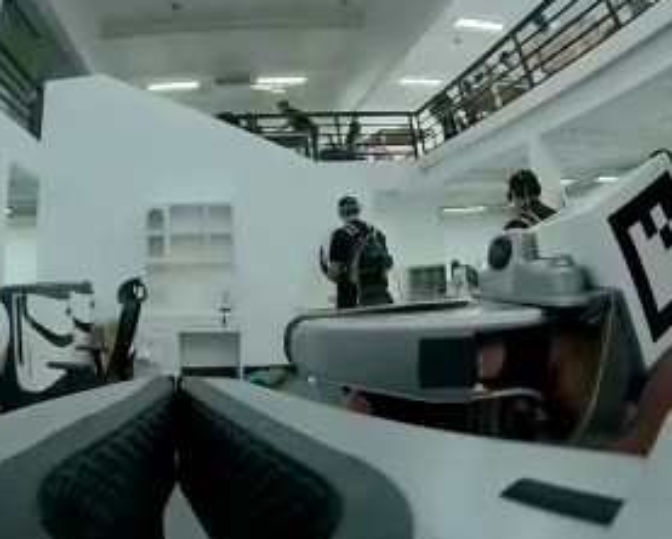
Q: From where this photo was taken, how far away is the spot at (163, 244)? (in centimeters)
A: It's about 399.4 centimeters away.
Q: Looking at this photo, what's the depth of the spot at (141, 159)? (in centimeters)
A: I'd estimate 395.8 centimeters.
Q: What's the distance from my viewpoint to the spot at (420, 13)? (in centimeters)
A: Somewhere near 646.4 centimeters.
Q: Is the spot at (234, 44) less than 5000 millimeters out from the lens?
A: Nope
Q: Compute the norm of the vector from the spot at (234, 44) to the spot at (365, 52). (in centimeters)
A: approx 322.4 centimeters
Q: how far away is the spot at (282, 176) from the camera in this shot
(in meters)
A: Roughly 4.676 meters.
